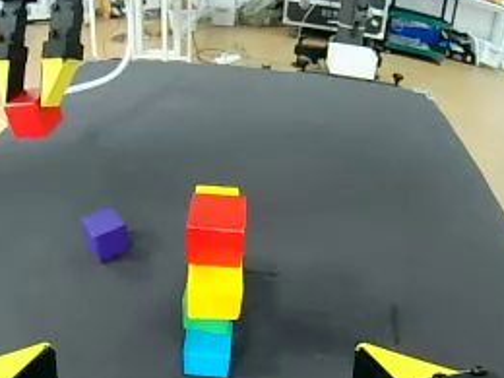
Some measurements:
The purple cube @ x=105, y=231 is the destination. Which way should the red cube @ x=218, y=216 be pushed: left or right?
left
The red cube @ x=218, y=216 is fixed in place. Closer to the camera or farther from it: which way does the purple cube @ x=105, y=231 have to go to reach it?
closer
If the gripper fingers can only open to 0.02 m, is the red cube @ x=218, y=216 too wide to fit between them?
yes
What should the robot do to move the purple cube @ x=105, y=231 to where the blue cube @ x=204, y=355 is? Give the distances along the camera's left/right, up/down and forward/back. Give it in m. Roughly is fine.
0.09 m to the right, 0.08 m down and 0.08 m back
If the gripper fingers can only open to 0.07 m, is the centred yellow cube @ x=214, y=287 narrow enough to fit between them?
yes
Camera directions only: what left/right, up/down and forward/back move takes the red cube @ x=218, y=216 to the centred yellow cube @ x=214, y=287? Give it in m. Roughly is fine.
0.00 m to the left, 0.04 m down and 0.01 m forward
